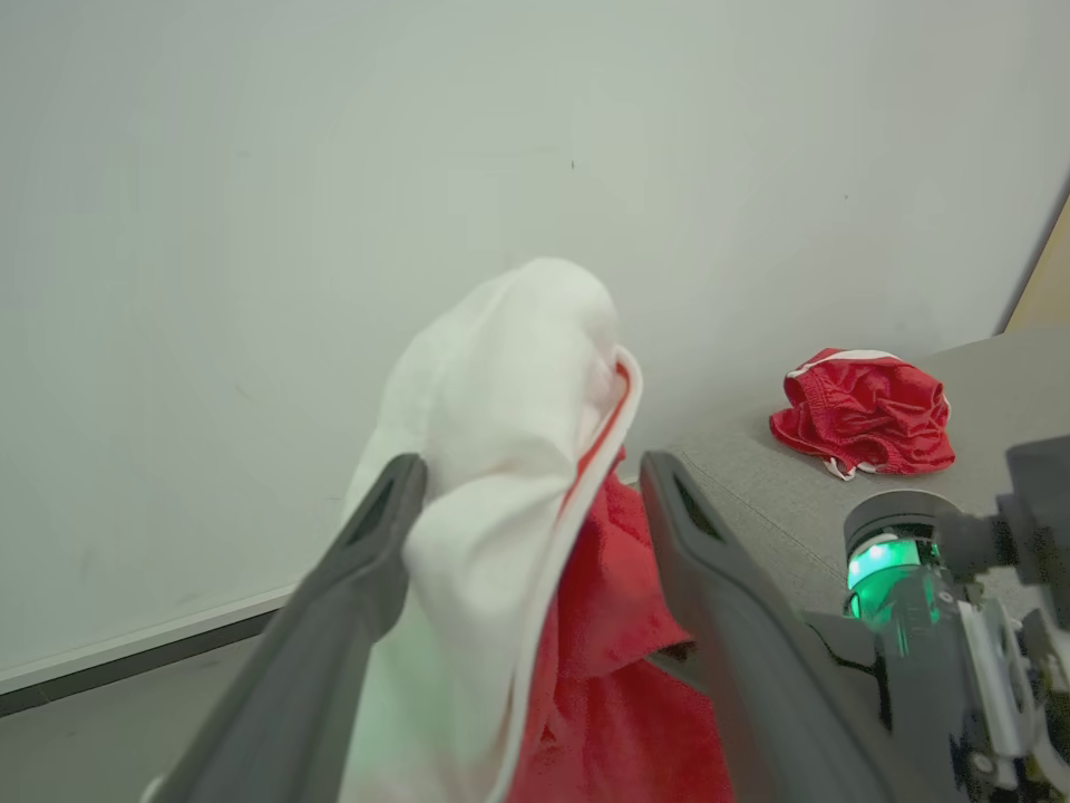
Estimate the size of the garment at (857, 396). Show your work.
True size ≈ 12.5 cm
Opposite edges: (853, 350), (865, 471)
Size in the image = √((865 - 853)² + (471 - 350)²) = 122 px
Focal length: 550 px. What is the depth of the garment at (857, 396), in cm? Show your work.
Depth = focal length · true size / size in the image = 550 · 12.5 / 122 = 56.4 cm
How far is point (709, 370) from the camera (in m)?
0.97
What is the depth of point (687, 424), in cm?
100.3
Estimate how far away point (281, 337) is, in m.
0.60
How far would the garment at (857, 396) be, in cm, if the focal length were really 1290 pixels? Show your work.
Depth = focal length · true size / size in the image = 1290 · 12.5 / 122 = 132.2 cm
